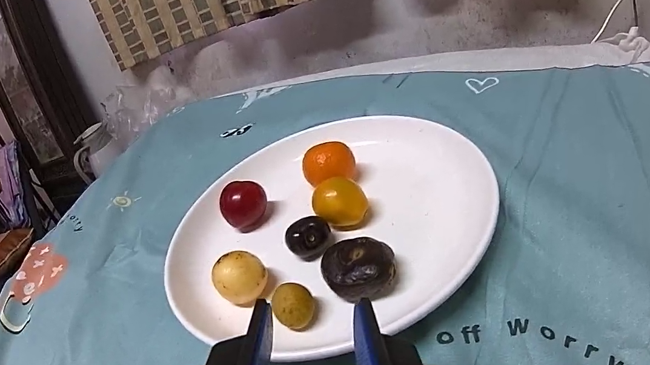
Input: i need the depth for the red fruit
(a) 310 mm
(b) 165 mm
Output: a
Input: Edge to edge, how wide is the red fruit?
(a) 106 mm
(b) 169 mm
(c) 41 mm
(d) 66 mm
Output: c
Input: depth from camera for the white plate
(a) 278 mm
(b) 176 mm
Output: a
